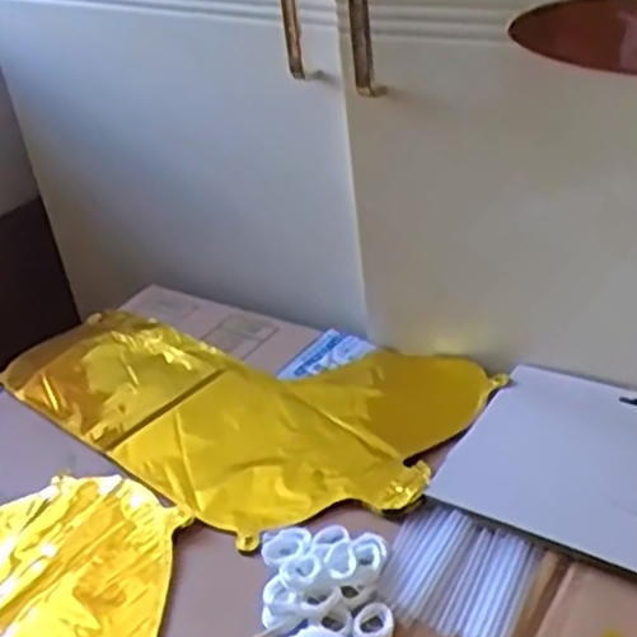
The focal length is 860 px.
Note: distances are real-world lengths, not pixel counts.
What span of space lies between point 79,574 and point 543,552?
296mm

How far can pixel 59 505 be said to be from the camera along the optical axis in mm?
608

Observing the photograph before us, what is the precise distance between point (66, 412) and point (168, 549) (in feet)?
0.688

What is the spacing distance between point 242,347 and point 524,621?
1.184 feet

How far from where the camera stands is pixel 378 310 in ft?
2.470

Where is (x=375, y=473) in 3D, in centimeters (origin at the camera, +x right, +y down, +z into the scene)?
(4.0, 10.8, 60.4)

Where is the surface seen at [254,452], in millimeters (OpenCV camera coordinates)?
(-47, 98, 634)

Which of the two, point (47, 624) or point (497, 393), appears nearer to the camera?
point (47, 624)

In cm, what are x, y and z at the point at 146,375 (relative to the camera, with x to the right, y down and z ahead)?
(-14.8, 4.9, 74.8)

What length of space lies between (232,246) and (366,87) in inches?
21.53

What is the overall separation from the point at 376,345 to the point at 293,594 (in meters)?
0.287

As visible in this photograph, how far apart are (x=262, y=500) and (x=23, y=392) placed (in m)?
0.283

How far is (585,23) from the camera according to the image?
523 mm

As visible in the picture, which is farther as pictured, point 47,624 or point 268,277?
point 268,277

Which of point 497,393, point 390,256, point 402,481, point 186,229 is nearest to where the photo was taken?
point 402,481

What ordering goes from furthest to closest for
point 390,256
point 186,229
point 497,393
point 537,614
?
point 186,229, point 390,256, point 497,393, point 537,614

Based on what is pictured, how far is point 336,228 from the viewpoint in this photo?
3.612ft

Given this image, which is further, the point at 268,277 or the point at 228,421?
the point at 268,277

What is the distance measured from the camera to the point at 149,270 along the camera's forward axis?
1.181 metres

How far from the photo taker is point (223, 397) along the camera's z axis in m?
0.704

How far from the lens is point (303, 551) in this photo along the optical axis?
1.788 ft

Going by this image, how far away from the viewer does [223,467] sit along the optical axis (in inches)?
24.78

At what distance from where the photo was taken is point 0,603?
21.50 inches
